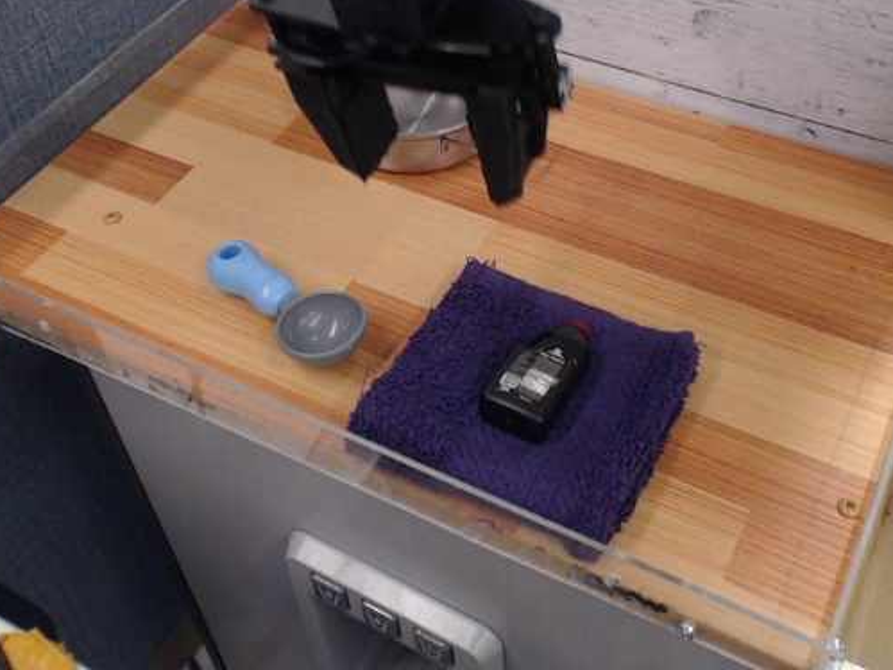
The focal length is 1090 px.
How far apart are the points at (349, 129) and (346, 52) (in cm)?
2.8
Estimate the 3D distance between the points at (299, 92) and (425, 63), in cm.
4.4
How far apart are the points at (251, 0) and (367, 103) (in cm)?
5.1
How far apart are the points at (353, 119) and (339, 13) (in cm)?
5.0
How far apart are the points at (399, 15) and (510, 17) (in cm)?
3.1
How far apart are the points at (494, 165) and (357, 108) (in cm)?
5.5
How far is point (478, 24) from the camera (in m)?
0.301
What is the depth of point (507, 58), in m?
0.307
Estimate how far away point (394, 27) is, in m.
0.305
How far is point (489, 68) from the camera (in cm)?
31.0
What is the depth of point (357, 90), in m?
0.355
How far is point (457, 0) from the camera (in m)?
0.310
